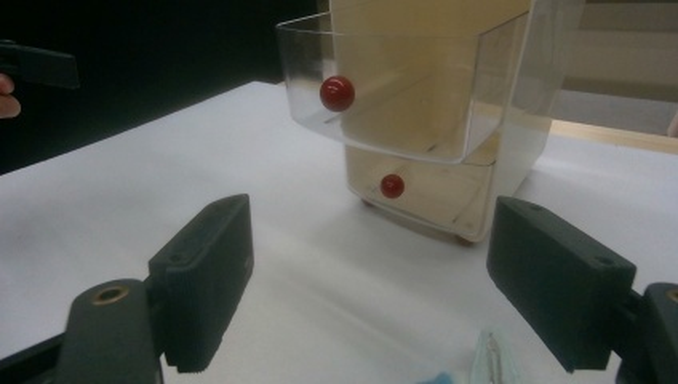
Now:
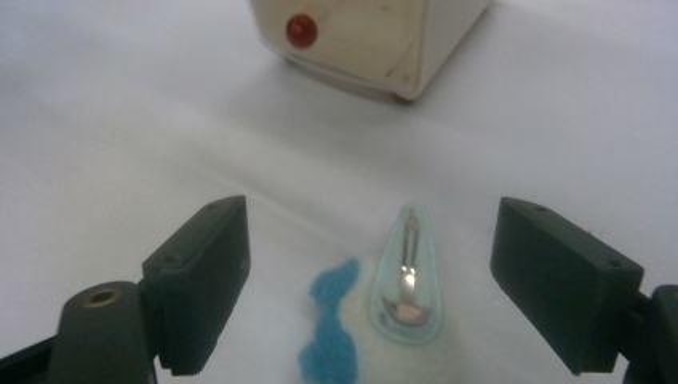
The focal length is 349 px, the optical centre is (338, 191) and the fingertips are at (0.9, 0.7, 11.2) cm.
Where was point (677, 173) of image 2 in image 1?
out of view
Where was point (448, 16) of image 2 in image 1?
[503, 182]
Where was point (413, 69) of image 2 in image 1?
[478, 219]
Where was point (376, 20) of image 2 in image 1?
[445, 181]
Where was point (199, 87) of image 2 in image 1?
[292, 218]
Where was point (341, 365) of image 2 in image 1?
out of view
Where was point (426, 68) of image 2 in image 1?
[488, 218]
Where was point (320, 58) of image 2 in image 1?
[399, 205]
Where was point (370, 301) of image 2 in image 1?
out of view
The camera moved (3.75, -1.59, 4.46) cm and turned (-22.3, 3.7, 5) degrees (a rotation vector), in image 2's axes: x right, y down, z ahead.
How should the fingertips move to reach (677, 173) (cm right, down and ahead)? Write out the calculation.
In image 1: out of view, so can't triangulate
Depth ~ 18.4 cm
Right of the camera = (x - centre x) * depth / focal length = (677 - 338) * 18.4 / 349 = 17.9 cm
Down from the camera = (y - centre y) * depth / focal length = (173 - 191) * 18.4 / 349 = -0.9 cm
From the fingertips = (right, down, depth) - fingertips = (17.9, -0.9, 18.4) - (0.9, 0.7, 11.2) = (17.0, -1.6, 7.2) cm
Between the fingers? no
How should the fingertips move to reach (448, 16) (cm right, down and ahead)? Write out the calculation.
In image 1: (503, 182)
Lens distortion: small
Without the rotation = (503, 182) rotated by (22.3, -3.7, -5) degrees = (483, 25)
Disparity in x = 483 - 448 = 35 px
Pixels from centre = 483 - 338 = 145 px
Depth = (focal length * move right - pixels from centre * move ahead) / disparity = (349 * 3.75 - 145 * 4.46) / 35 = (1308.75 - 646.7) / 35 = 662.05 / 35 = 18.9 cm
Right of the camera = (x - centre x) * depth / focal length = (448 - 338) * 18.9 / 349 = 6.0 cm
Down from the camera = (y - centre y) * depth / focal length = (16 - 191) * 18.9 / 349 = -9.5 cm
From the fingertips = (right, down, depth) - fingertips = (6.0, -9.5, 18.9) - (0.9, 0.7, 11.2) = (5.1, -10.2, 7.7) cm
Between the fingers? no
